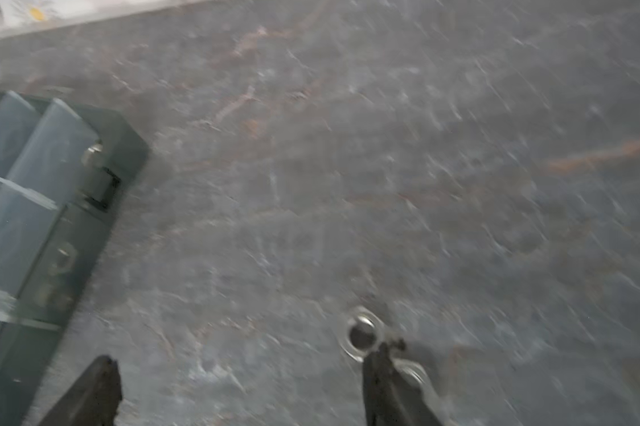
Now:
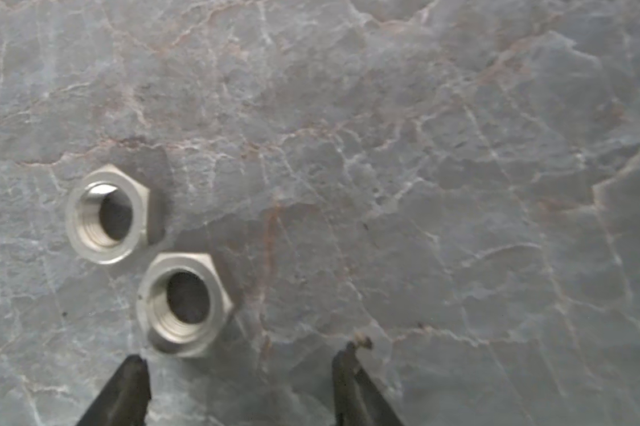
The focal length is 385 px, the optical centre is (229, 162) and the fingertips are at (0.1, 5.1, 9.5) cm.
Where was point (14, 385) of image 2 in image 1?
out of view
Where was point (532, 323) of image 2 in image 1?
out of view
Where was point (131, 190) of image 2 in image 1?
[377, 324]
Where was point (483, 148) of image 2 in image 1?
[582, 331]
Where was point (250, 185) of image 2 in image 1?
[439, 332]
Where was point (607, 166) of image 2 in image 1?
out of view
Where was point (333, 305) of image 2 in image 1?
[496, 412]
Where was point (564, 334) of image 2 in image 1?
out of view
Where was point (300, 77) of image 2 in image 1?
[467, 275]
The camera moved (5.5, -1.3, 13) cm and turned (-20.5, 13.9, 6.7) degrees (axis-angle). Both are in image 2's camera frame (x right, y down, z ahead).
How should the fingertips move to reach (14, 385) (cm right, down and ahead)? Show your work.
In image 1: out of view, so can't triangulate
Depth ≈ 11.8 cm
Right of the camera ≈ -6.6 cm
Down from the camera ≈ 6.4 cm
Offset = (right, down, depth) - fingertips = (-6.6, 6.4, 11.8) - (0.1, 5.1, 9.5) = (-6.7, 1.3, 2.3) cm
Would the fingertips close on that exact spot? no
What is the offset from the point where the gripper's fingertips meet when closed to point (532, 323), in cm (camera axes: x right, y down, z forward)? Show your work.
In image 1: out of view, so can't triangulate
Depth ≈ 9.3 cm
Right of the camera ≈ 7.3 cm
Down from the camera ≈ 3.7 cm
Offset = (right, down, depth) - fingertips = (7.3, 3.7, 9.3) - (0.1, 5.1, 9.5) = (7.2, -1.4, -0.2) cm
Would the fingertips close on that exact spot? no
